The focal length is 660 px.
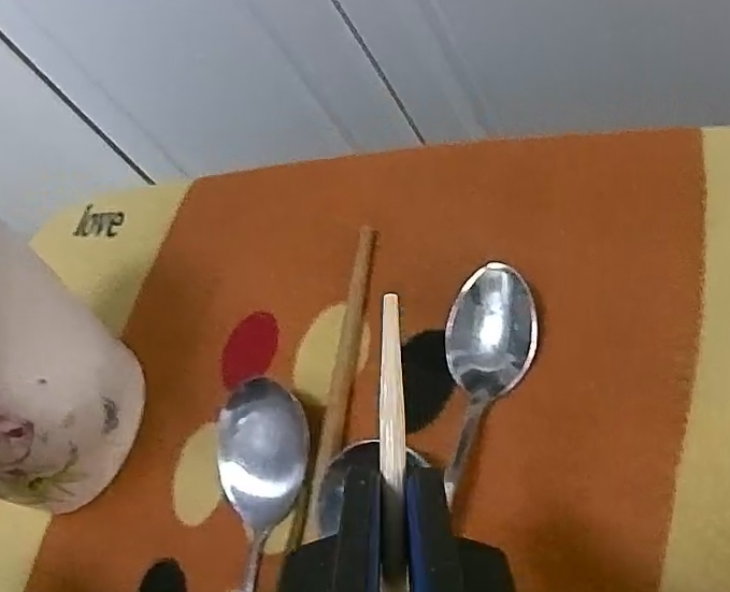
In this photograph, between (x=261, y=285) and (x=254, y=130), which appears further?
(x=254, y=130)

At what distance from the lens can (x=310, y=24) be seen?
23.31 inches

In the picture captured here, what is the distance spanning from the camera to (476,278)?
8.38 inches

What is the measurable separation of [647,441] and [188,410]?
18.0cm

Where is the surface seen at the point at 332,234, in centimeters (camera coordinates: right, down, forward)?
(-1.4, -2.6, 28.1)

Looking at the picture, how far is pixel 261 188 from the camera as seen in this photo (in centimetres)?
32.5

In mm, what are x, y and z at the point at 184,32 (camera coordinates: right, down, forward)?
(-191, -279, 645)

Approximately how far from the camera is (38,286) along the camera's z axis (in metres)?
0.237

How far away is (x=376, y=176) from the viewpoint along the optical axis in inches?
11.29

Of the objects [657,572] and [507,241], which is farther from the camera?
[507,241]

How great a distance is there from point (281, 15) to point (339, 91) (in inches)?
4.25

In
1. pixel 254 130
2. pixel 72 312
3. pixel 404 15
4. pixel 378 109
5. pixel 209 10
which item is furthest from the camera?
pixel 254 130

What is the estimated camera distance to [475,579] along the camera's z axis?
9.1cm

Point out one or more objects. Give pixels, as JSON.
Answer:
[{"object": "pale chopstick", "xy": [394, 376]}]

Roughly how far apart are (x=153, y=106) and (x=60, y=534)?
0.634m

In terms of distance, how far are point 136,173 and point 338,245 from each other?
2.451ft

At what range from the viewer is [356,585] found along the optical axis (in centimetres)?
8.7

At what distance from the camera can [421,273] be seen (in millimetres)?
245
